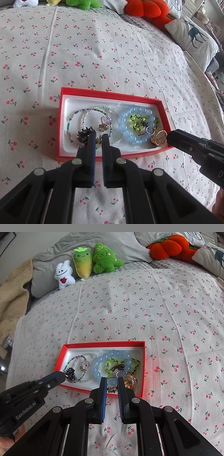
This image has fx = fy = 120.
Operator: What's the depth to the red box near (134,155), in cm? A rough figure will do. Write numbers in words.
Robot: Fifteen centimetres
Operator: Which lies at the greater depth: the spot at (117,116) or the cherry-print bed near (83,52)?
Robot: The cherry-print bed near (83,52)
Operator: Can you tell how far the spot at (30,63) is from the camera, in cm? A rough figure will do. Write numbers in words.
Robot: Eighteen centimetres
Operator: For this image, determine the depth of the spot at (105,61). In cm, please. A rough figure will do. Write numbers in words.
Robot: Twenty-seven centimetres
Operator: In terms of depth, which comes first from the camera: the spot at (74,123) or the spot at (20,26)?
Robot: The spot at (74,123)
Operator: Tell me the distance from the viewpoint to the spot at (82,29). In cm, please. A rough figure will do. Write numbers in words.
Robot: Twenty-seven centimetres
